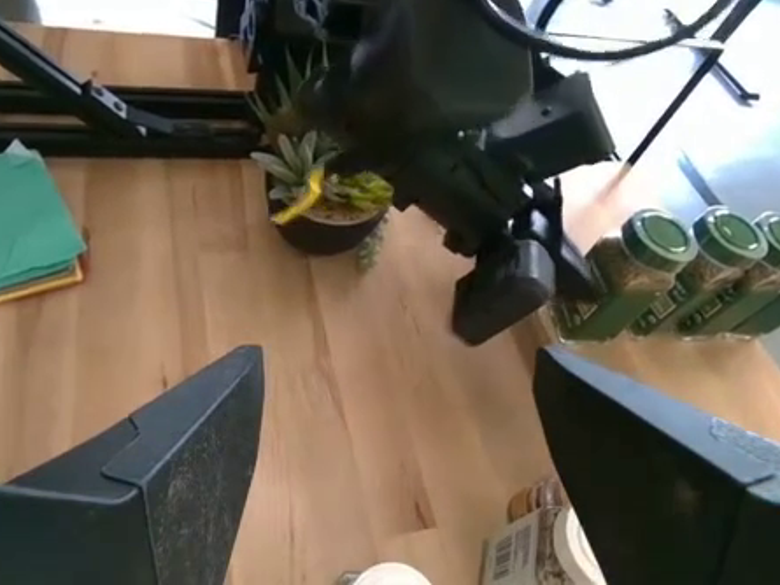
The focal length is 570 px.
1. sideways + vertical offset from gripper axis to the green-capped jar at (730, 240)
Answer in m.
right 0.235 and down 0.054
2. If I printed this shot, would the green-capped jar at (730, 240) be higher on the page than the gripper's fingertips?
yes
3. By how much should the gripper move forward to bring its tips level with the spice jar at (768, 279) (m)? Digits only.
0.258
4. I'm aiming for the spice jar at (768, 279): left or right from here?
right
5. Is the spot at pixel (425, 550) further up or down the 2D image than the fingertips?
down
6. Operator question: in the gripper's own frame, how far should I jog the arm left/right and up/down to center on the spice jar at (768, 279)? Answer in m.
right 0.272 and down 0.083
